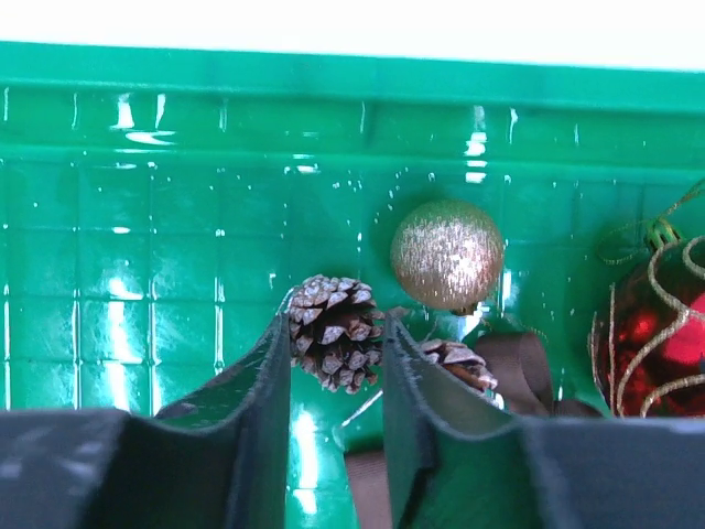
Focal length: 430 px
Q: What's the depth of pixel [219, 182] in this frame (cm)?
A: 16.3 cm
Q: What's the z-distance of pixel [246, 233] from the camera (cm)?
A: 16.5 cm
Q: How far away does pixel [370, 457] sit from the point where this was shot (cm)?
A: 8.8 cm
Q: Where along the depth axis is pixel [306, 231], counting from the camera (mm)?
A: 165 mm
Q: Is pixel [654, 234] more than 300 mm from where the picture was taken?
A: Nope
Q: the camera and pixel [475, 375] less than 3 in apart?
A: Nope
